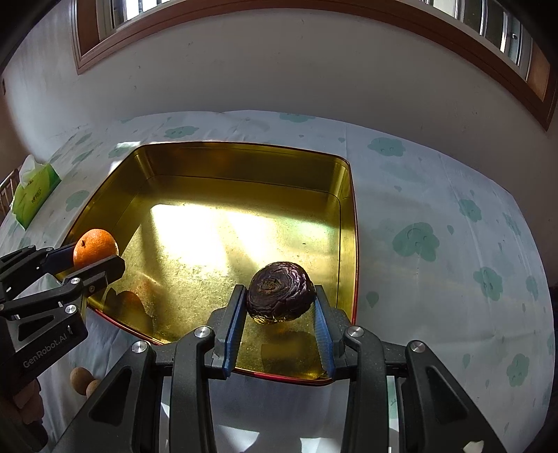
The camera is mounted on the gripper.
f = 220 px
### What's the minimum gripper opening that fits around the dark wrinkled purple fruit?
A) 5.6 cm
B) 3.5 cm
B

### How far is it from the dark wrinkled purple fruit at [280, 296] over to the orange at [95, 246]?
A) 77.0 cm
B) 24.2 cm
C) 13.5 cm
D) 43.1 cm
C

